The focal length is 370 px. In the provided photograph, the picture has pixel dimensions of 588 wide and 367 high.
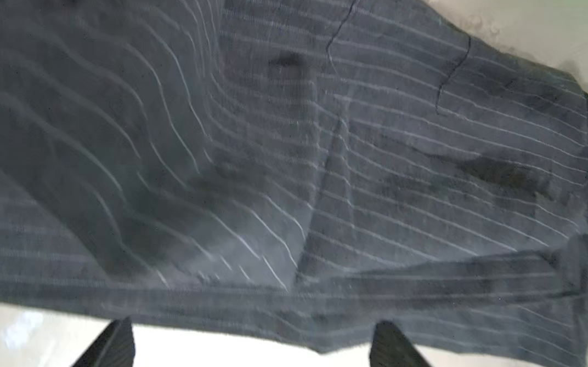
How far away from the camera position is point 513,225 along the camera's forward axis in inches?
11.18

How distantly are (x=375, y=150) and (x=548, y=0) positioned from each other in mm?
252

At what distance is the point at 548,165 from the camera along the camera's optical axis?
0.35 m

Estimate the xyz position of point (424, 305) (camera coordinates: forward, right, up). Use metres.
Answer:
(0.280, 0.088, -0.077)

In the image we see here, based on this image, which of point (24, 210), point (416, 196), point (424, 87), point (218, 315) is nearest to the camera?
point (24, 210)

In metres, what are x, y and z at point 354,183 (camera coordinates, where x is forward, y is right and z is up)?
(0.241, 0.036, 0.001)

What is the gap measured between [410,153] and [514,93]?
0.339ft

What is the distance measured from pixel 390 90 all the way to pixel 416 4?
0.06 m

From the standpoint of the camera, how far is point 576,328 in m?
0.36

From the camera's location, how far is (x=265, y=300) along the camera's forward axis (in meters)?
0.23

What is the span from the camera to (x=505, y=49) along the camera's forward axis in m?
0.34

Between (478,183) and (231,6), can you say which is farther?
(478,183)

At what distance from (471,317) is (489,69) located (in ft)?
0.58

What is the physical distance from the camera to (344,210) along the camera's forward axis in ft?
0.76

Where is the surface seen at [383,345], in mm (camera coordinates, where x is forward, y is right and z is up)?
(96, 20, -35)

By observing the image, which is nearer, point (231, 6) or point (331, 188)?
point (231, 6)

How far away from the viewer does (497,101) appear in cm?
30.2

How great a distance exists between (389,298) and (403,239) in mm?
48

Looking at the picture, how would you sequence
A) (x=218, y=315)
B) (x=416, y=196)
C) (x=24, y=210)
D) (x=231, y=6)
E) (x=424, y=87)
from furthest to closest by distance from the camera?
(x=424, y=87) > (x=416, y=196) > (x=218, y=315) > (x=231, y=6) > (x=24, y=210)

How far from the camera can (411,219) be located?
24.4 centimetres

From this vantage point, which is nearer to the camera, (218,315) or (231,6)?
(231,6)

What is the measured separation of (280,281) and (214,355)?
2.98 inches

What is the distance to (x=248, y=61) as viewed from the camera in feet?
0.71
